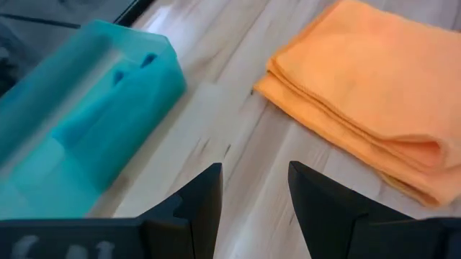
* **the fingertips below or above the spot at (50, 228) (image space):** Above
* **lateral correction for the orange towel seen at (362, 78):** Right
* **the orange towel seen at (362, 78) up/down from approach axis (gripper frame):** 0.027 m up
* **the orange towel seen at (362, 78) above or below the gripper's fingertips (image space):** Above
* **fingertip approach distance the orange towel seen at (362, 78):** 0.135 m
